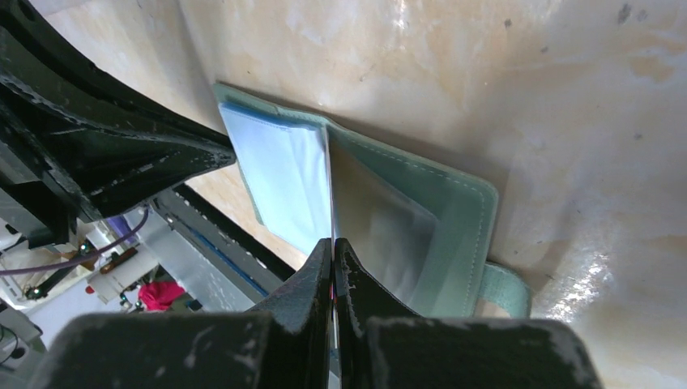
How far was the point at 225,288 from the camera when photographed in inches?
20.09

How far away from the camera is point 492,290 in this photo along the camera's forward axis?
0.444 ft

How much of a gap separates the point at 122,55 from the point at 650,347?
342 millimetres

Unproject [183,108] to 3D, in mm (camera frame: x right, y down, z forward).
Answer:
(-112, -62, 243)

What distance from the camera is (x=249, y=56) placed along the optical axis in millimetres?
158

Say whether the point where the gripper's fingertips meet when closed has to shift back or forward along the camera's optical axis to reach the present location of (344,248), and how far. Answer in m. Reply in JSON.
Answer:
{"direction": "back", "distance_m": 0.021}

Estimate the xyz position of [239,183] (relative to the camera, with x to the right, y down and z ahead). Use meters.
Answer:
(-0.077, -0.010, 0.257)

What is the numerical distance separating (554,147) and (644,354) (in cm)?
7.7

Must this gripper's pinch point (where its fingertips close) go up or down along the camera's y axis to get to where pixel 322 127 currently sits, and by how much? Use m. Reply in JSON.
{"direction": "up", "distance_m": 0.050}

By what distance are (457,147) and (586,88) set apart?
39mm

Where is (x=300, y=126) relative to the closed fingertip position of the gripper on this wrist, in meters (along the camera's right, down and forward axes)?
(-0.015, -0.051, 0.005)

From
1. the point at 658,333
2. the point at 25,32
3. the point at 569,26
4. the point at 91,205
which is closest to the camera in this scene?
the point at 569,26

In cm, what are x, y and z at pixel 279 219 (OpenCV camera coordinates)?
(-3.9, 1.3, 21.2)

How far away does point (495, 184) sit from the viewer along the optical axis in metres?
0.110

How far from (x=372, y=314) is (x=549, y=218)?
0.217 ft

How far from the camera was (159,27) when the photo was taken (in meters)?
0.198

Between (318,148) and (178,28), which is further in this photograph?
(178,28)

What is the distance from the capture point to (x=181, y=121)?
190 mm

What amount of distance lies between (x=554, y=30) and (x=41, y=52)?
0.581 ft

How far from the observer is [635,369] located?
0.380ft

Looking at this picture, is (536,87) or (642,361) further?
(642,361)

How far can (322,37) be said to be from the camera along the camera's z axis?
0.123 m

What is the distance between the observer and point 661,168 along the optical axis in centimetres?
7.9

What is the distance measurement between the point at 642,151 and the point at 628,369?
84mm

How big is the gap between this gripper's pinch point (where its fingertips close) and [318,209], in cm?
3.4

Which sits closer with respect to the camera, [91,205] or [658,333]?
[658,333]

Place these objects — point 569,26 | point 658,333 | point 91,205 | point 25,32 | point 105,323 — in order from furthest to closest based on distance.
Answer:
point 91,205 → point 25,32 → point 658,333 → point 569,26 → point 105,323
